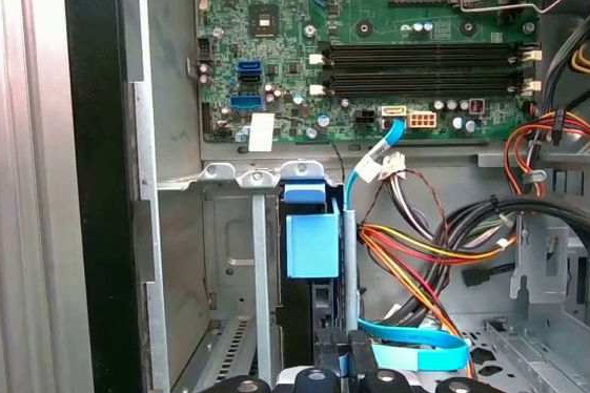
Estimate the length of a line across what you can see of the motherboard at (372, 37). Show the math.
Actual span ~ 24.0 cm
Edges: (199, 37), (536, 37)
Span in the image = 536 - 199 = 337 px
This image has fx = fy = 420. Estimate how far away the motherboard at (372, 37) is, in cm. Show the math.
Depth = focal length * actual span / span in the image = 420 * 24.0 / 337 = 29.9 cm
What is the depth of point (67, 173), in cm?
32.4
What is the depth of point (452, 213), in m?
0.283
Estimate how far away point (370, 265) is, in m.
0.328
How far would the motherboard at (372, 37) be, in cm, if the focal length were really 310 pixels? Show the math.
Depth = focal length * actual span / span in the image = 310 * 24.0 / 337 = 22.1 cm
